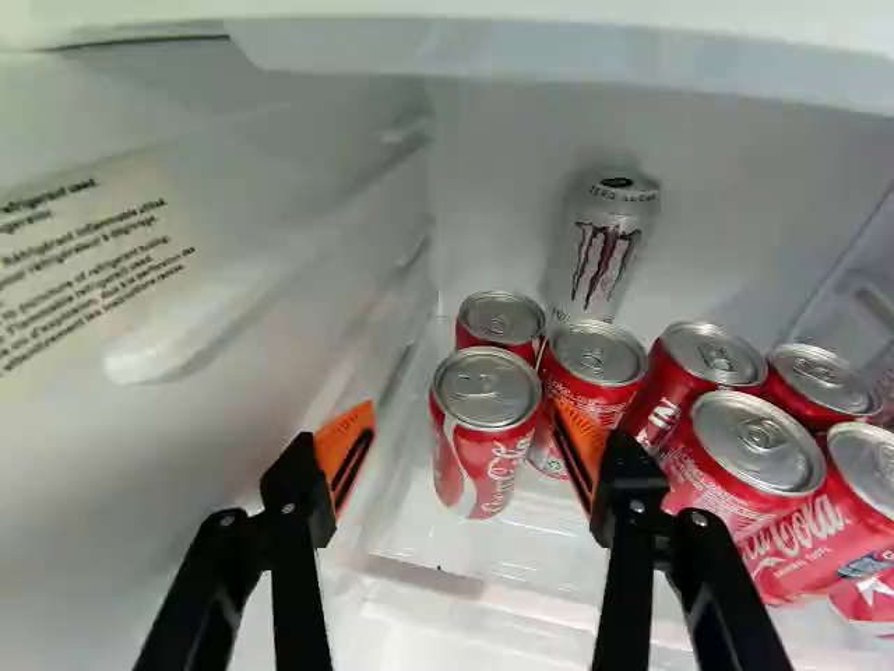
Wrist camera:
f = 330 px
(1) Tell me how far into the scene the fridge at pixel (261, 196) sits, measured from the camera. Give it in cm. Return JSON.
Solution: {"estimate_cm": 12}
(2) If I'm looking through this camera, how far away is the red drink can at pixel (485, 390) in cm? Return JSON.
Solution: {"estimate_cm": 16}
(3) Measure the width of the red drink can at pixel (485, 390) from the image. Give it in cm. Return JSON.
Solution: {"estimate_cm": 5}
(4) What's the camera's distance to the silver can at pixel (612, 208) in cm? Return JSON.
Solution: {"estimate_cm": 24}
